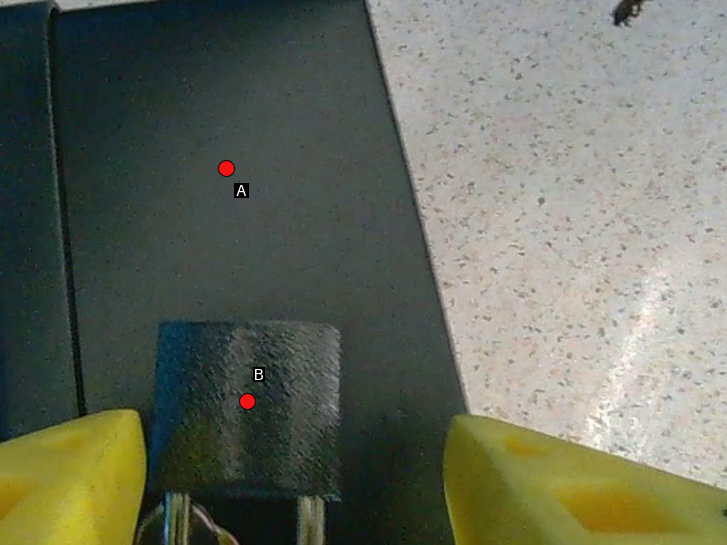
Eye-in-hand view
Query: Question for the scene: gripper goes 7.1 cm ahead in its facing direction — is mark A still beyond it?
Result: no
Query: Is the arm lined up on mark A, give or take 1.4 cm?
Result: no
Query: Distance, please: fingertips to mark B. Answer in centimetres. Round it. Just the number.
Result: 1
